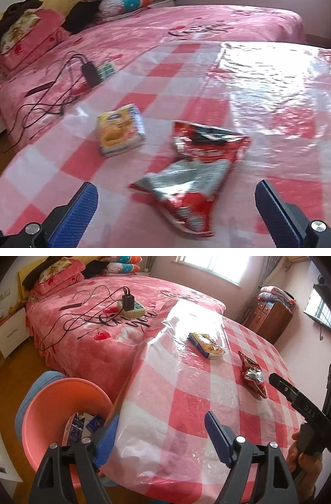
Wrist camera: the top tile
### is the yellow snack packet at [120, 134] thinner than 0.03 m across
no

### Between the red-checked table at [330, 156] and the yellow snack packet at [120, 134], which is further from where the shot was taken?
the yellow snack packet

### Compute the norm of the vector from the yellow snack packet at [120, 134] to the red-checked table at [330, 156].
0.229 m

